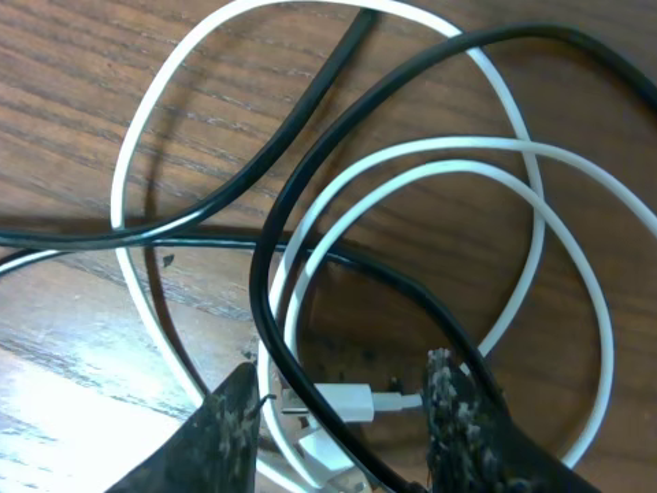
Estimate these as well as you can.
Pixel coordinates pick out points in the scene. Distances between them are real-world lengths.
Operator: distance from the point at x=393, y=236 to the point at x=407, y=266?
Robot: Looks like 0.4 inches.
Operator: distance from the point at x=88, y=76 to the point at x=112, y=107?
Robot: Looks like 0.4 inches.
Operator: distance from the point at x=145, y=427 to the point at x=582, y=160?
Robot: Looks like 5.7 inches.
Operator: Which of the point at x=112, y=107 and the point at x=452, y=438 is at the front, depth-wise?
Robot: The point at x=452, y=438 sits closer.
Operator: What depth would a depth sensor at the camera report for the point at x=393, y=236?
Robot: Approximately 5.0 inches.
Operator: Where along the depth axis is the point at x=145, y=427, counting from the camera?
Robot: 4.8 inches, roughly.
Operator: Find the depth of the point at x=582, y=160.
Robot: Estimated at 5.0 inches.
Operator: Is the gap between the camera and the point at x=88, y=76 smaller than 9 inches?
Robot: Yes.
